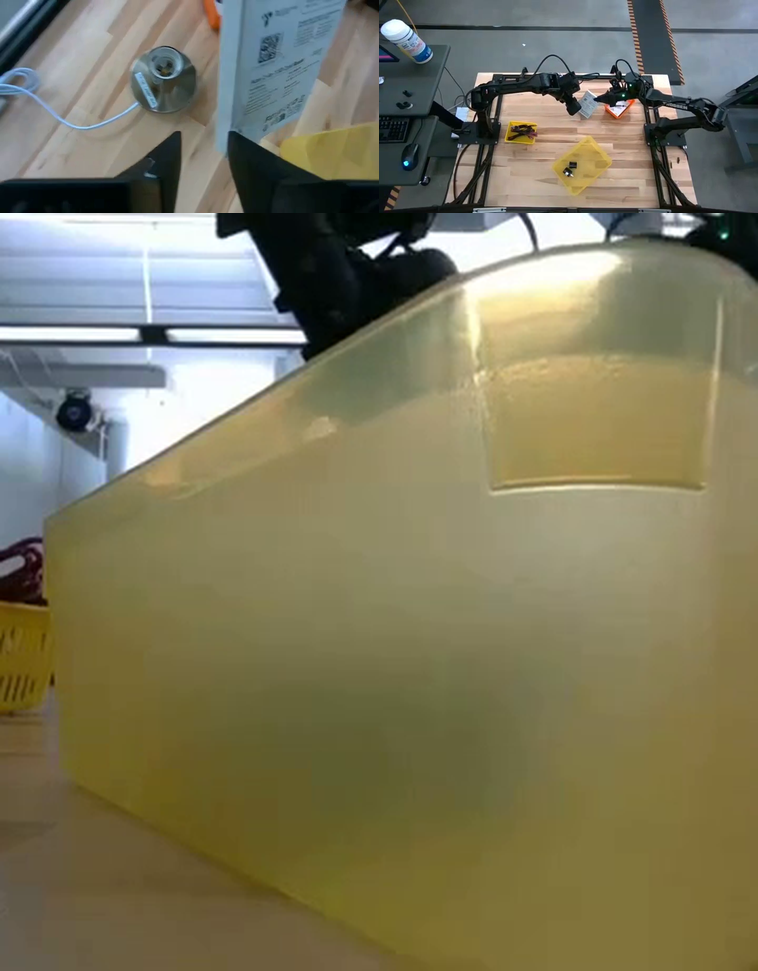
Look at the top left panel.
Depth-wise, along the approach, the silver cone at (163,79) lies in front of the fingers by 119 millimetres.
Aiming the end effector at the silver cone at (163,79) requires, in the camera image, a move up.
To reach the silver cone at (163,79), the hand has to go left.
